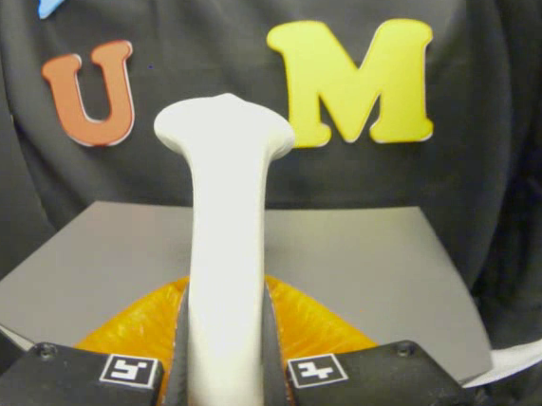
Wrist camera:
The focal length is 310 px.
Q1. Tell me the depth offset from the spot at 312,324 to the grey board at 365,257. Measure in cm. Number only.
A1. 22.6

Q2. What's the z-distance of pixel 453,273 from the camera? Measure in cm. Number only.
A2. 28.3

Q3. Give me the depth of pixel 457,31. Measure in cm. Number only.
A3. 49.7

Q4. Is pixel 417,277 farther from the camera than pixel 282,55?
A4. No

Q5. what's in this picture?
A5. a gripper with orange pads is holding up a smooth white object with a wide, flared top, in front of a grey surface and a black backdrop with letters on it.

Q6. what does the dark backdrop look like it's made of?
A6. black fabric

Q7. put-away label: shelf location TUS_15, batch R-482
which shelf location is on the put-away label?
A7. TUS_15

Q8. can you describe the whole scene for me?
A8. a smooth white object with a flared top stands upright between the gripper's orange pads, with black-and-white markers on either side. behind it is a flat grey surface, and beyond that a black cloth with a reddish-orange u and a yellow m on it. part of something blue shows at the top left.

